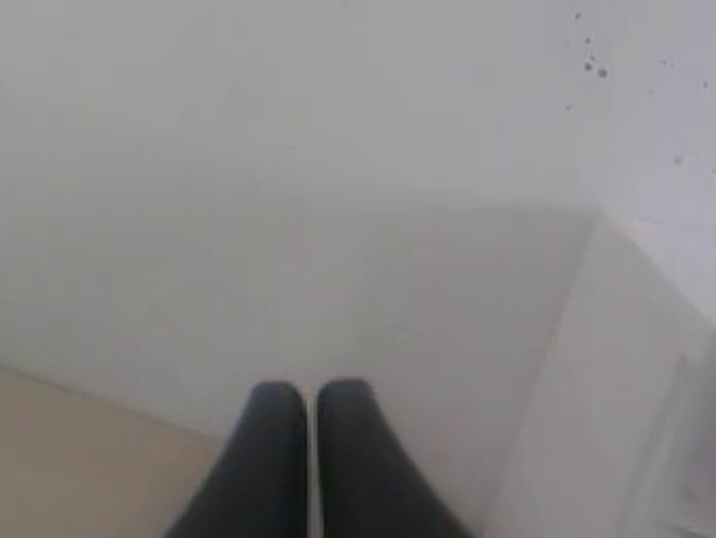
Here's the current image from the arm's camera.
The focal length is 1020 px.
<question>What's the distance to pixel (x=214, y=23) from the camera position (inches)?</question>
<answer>Around 25.0 inches.</answer>
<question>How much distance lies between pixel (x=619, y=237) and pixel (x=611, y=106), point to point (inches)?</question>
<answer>Around 3.7 inches.</answer>
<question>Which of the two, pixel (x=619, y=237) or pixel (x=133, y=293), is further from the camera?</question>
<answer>Pixel (x=133, y=293).</answer>
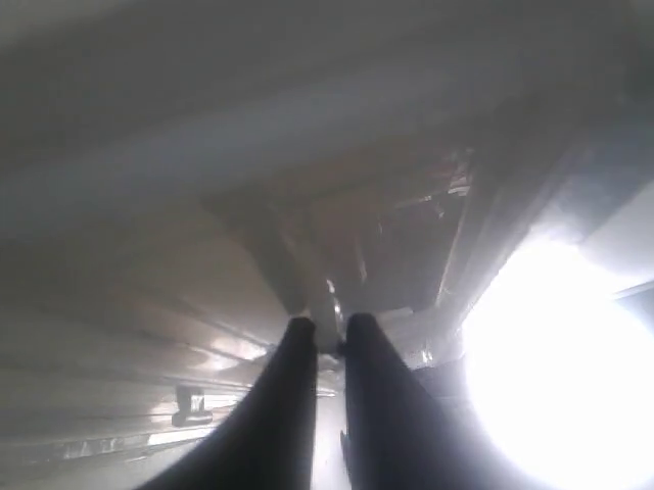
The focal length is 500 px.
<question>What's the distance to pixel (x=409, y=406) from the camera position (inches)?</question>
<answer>Around 3.0 inches.</answer>
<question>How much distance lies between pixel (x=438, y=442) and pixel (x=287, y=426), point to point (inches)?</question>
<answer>Around 0.8 inches.</answer>
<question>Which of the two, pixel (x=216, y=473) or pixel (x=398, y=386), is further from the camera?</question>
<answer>Pixel (x=398, y=386).</answer>
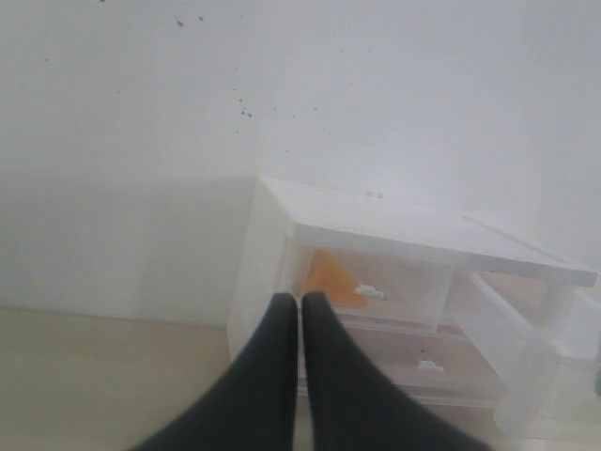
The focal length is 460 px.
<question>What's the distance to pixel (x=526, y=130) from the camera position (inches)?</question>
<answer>Around 26.8 inches.</answer>
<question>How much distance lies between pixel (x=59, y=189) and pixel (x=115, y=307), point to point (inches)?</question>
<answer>Around 6.9 inches.</answer>
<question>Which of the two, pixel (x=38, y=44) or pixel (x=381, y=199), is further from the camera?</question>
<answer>Pixel (x=381, y=199).</answer>
